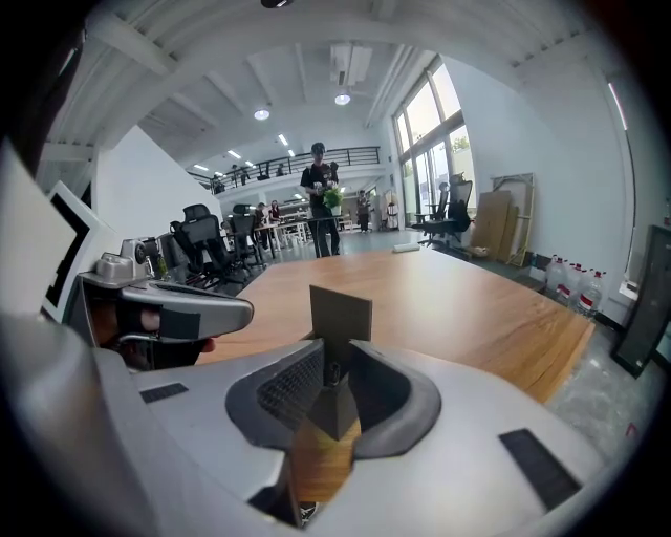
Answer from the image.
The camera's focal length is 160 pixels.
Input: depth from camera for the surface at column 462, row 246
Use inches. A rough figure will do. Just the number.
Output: 79
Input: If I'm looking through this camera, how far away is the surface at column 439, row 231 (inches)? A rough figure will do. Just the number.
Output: 75
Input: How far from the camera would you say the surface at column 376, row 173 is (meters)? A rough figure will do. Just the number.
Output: 5.38
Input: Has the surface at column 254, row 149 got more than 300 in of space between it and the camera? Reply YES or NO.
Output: NO.
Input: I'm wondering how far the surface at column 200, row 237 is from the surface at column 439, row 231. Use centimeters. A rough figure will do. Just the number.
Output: 294
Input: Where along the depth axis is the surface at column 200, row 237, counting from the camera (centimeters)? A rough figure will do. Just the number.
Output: 140
